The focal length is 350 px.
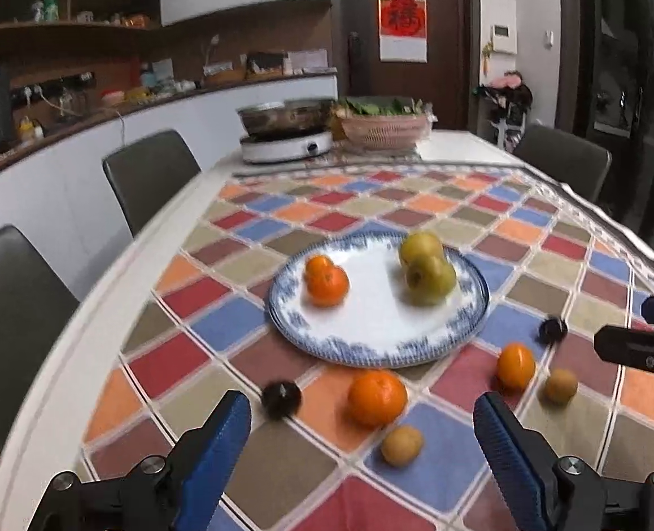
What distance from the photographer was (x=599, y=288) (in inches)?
12.78

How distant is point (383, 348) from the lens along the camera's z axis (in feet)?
0.89

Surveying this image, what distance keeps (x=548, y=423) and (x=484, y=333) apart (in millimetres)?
106

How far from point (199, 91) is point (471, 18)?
5.914 ft

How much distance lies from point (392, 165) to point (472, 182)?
196mm

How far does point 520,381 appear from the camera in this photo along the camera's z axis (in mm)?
214

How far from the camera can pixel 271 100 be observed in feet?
6.03

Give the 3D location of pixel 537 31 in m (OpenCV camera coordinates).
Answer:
(1.236, -1.523, 1.504)

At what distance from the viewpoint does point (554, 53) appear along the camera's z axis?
55.81 inches

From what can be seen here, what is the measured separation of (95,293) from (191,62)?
211.0 cm

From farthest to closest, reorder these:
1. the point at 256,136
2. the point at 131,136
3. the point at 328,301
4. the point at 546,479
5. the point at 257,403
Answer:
the point at 131,136 > the point at 256,136 > the point at 328,301 > the point at 257,403 > the point at 546,479

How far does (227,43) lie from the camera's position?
1.85 m

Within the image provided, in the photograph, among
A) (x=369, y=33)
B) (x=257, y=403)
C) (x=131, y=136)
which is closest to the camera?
(x=257, y=403)

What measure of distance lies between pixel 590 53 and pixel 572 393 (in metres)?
2.10

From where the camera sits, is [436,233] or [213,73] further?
[213,73]

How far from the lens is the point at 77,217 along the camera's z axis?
0.92 meters

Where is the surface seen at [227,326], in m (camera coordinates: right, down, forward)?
(-0.098, 0.058, 0.327)

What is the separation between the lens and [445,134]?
113.2 centimetres

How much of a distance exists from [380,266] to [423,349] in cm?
14.2

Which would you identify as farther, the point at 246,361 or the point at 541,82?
the point at 541,82

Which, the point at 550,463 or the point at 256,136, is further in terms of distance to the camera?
the point at 256,136

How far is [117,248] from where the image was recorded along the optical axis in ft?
3.76

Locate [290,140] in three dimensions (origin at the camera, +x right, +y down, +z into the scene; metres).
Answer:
(-0.091, -0.301, 0.799)
